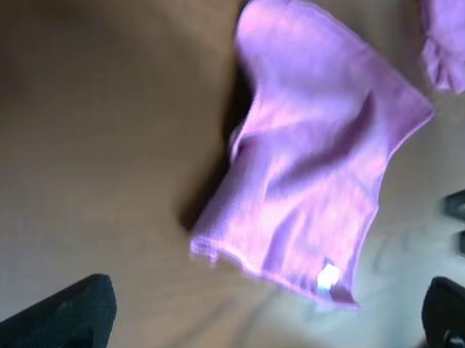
axial distance tip to the cloth near [338, 111]: 270 mm
the cloth near [338, 111] left/right of gripper: right
